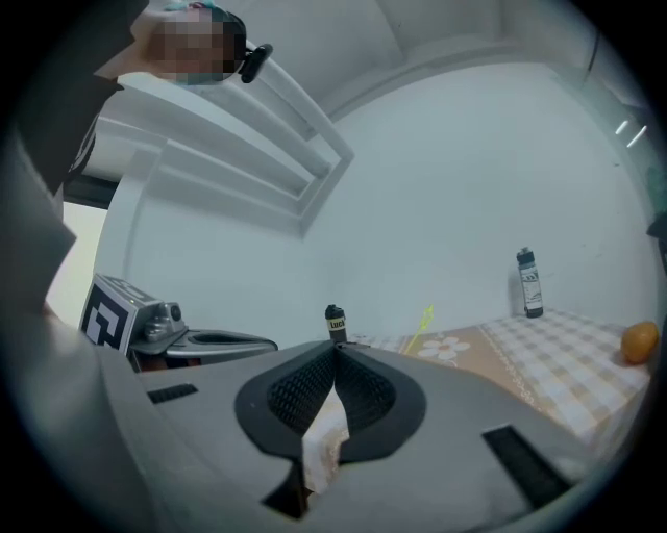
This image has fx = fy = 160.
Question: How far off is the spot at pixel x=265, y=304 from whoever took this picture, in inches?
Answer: 30.5 inches

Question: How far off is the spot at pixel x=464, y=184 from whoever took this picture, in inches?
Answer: 23.0 inches

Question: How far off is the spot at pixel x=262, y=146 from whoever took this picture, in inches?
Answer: 31.8 inches

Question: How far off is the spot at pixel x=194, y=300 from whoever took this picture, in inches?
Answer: 19.9 inches

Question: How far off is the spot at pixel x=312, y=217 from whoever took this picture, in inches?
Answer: 43.1 inches

